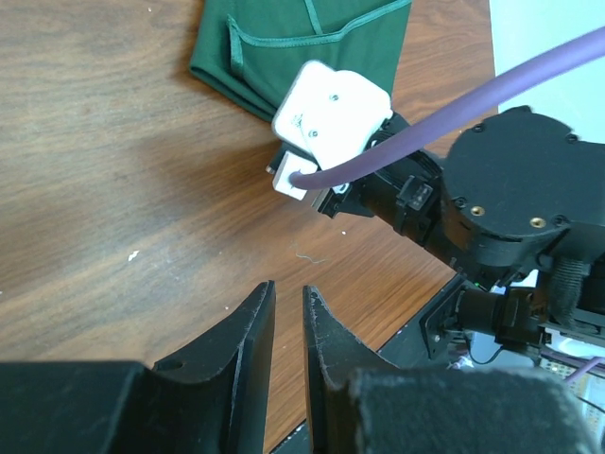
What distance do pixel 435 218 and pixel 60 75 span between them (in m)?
0.242

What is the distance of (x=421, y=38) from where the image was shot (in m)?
0.468

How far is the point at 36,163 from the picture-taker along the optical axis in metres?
0.214

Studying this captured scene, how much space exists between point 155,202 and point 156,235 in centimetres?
2.3

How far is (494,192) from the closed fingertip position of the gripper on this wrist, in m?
0.094

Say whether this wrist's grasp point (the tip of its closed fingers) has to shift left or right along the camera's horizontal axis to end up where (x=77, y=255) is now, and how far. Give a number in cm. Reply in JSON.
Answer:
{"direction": "left", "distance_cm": 13.9}

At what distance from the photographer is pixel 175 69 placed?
264mm

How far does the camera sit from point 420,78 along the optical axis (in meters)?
0.473

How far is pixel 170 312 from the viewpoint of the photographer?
27.5 centimetres

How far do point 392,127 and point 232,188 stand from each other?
14.1 centimetres

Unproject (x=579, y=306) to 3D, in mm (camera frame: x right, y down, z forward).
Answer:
(142, 40, 191)

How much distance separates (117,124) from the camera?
0.241 m

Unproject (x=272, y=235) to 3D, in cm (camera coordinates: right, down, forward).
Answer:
(-3.2, 0.4, 33.3)

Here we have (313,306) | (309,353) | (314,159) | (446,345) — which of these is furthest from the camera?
(446,345)

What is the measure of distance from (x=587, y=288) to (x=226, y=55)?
277 mm

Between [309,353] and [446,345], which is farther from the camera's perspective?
[446,345]

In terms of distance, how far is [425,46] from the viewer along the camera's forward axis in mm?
478

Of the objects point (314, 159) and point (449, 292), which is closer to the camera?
point (314, 159)

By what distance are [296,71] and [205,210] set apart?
15.4 centimetres

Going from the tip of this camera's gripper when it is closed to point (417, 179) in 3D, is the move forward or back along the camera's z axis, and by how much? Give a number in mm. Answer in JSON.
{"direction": "forward", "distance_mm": 80}

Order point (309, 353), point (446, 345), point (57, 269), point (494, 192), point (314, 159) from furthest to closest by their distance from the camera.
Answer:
point (446, 345) > point (57, 269) > point (314, 159) > point (494, 192) > point (309, 353)

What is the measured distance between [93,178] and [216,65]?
0.119 m

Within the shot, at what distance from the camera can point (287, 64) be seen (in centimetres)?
32.9

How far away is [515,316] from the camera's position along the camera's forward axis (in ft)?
1.574

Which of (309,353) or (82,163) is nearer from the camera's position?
(309,353)

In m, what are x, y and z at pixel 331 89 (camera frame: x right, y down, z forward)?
(0.011, -0.069, 0.181)

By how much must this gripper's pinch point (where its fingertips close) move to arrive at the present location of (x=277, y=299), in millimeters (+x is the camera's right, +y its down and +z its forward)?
(-21, 40, 195)
